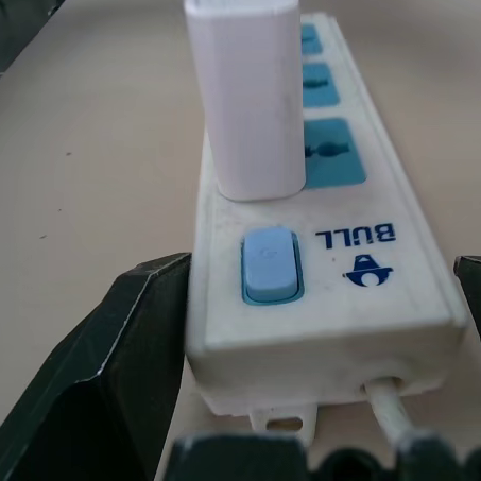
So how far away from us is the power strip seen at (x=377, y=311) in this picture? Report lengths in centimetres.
8.7
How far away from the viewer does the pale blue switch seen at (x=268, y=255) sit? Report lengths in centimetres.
8.9
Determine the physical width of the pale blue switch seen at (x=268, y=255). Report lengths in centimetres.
1.2
